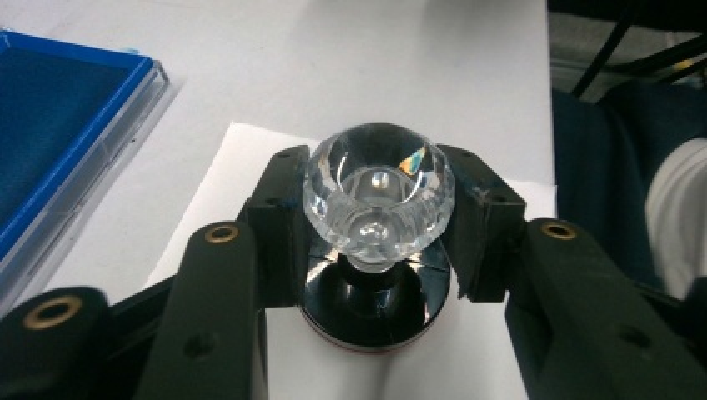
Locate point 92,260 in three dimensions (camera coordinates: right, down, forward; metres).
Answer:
(-0.101, 0.023, 0.139)

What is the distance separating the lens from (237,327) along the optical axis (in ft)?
0.178

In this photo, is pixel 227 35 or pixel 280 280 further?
pixel 227 35

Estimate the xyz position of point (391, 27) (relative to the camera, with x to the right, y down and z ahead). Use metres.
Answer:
(0.022, -0.102, 0.212)

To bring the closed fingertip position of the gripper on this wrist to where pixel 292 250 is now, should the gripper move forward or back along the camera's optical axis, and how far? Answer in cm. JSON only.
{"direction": "back", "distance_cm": 2.6}

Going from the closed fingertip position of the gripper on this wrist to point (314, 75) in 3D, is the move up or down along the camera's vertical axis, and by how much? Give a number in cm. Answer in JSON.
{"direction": "up", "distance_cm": 6.1}

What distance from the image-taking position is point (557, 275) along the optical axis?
0.064 metres

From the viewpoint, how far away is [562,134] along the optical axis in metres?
0.283

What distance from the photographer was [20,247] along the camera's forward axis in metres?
0.129

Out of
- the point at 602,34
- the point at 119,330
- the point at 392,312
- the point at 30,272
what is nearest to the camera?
the point at 119,330

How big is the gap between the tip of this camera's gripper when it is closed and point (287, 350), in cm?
6.5

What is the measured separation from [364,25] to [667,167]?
226 mm

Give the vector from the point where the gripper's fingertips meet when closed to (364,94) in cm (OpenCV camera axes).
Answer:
(0.1, -5.0, 7.7)

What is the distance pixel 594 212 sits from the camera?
0.787 feet

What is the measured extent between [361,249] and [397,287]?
30mm

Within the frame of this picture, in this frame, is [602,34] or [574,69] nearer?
[574,69]

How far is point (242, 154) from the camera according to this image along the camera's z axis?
6.48 inches

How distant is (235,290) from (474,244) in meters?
0.051

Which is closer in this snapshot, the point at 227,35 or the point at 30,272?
the point at 30,272

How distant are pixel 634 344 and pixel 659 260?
0.214m

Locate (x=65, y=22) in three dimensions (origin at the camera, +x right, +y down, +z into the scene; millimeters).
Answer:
(-170, -105, 212)

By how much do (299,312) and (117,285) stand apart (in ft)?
0.228

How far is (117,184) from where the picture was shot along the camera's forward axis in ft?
0.513

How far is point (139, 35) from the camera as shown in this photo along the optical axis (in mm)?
207

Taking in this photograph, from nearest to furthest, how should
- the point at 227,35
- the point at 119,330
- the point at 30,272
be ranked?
the point at 119,330 < the point at 30,272 < the point at 227,35

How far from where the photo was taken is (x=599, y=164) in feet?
0.862

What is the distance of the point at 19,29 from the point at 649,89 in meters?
0.443
